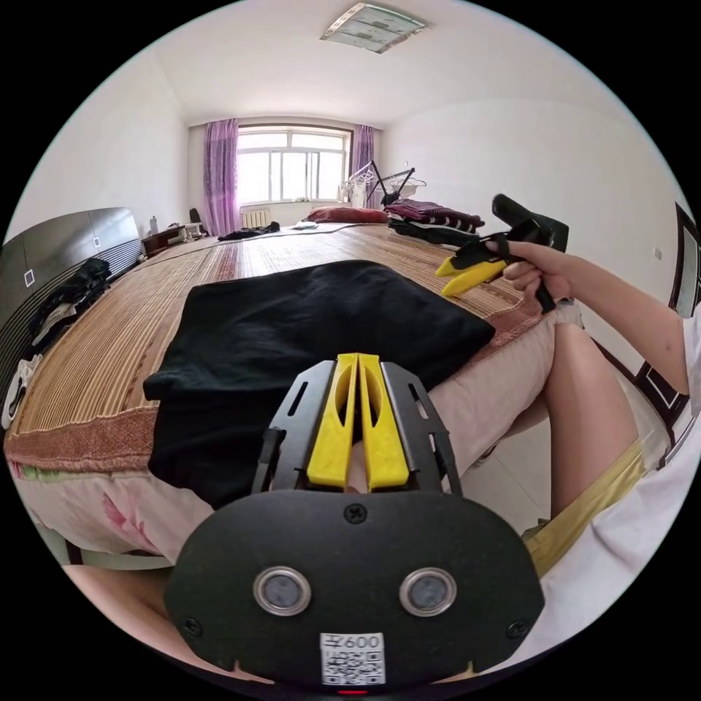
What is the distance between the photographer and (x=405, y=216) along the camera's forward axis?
1.021m

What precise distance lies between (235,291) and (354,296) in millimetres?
214

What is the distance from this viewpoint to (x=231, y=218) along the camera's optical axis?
360.3 cm

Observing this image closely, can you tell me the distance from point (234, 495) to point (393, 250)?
984mm

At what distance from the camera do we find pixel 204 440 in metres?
0.143

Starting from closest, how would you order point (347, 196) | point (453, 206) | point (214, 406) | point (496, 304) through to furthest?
1. point (214, 406)
2. point (496, 304)
3. point (453, 206)
4. point (347, 196)

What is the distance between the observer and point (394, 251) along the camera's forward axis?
0.835 metres

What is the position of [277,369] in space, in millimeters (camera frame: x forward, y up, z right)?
(218, -12, -85)

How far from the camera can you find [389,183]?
3.308m

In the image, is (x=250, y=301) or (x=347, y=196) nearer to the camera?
(x=250, y=301)

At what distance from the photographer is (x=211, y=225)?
3.470 m

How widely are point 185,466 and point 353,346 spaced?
223mm

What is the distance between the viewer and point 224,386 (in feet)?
0.616

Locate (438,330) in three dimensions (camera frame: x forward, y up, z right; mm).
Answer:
(296, 43, 126)

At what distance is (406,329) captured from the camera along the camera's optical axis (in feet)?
0.957

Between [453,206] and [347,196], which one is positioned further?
[347,196]

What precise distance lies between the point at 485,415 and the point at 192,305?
1.676 ft

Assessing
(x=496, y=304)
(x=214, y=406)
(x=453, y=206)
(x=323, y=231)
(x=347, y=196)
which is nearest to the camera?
(x=214, y=406)

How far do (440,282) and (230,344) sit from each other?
1.841 ft

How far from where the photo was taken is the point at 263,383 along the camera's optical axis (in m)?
0.202

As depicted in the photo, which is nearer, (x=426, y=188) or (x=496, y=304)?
(x=496, y=304)

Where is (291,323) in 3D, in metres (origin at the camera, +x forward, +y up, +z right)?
(0.274, 0.049, -0.087)

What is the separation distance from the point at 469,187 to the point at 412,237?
10.049 ft
